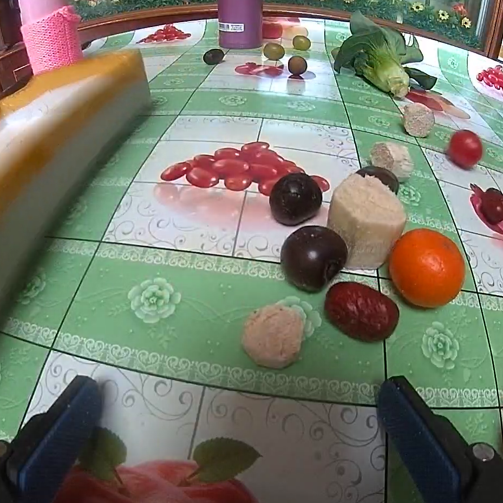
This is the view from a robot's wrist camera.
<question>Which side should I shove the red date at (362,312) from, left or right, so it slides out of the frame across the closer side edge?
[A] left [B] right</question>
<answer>[A] left</answer>
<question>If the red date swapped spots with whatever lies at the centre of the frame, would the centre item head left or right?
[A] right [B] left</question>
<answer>[A] right</answer>
